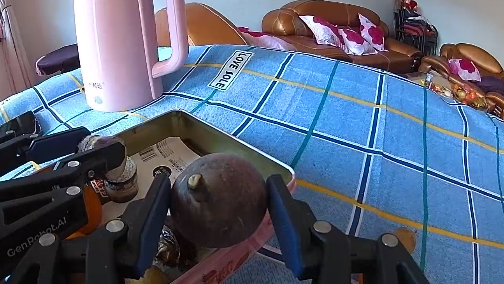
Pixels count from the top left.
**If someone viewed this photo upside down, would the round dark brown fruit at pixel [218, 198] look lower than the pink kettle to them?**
No

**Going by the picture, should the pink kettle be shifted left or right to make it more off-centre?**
Left

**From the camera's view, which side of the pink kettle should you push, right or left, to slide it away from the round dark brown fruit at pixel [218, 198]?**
Right

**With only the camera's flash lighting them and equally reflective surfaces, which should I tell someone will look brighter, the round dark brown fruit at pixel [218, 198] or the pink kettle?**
The round dark brown fruit

